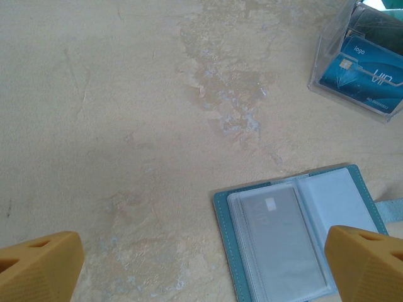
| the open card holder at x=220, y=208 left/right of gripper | right |
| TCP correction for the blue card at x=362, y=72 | 0.179 m to the right and 0.031 m up |
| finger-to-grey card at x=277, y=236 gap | 0.136 m |
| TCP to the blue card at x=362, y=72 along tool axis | 0.212 m |
